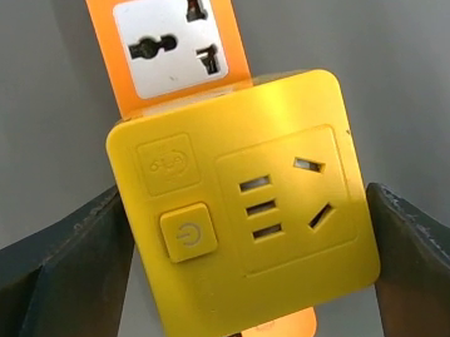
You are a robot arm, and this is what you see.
Operator: What's the minimum gripper opening that fits around the plug at 238,179?
A: 0.057 meters
B: 0.026 meters
Robot: A
Operator: What's the depth of the plug at 238,179 in this frame?
A: 0.116 meters
B: 0.081 meters
Robot: A
